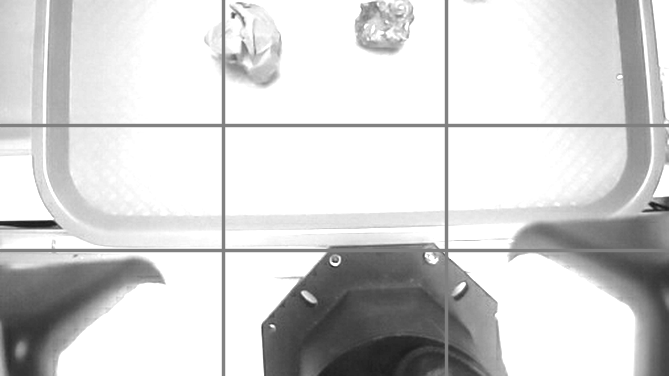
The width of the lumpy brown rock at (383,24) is 0.036 metres.
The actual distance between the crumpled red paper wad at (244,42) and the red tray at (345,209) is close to 0.121 metres.
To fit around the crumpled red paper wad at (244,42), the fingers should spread 0.040 metres.
